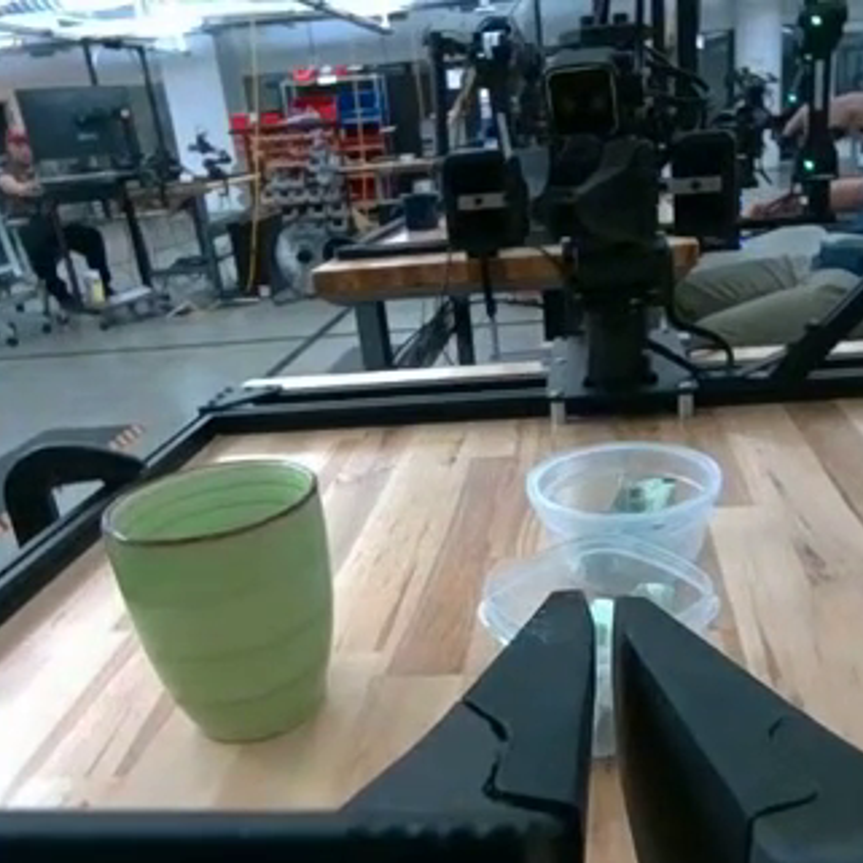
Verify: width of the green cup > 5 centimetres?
yep
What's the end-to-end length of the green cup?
~12.2 centimetres
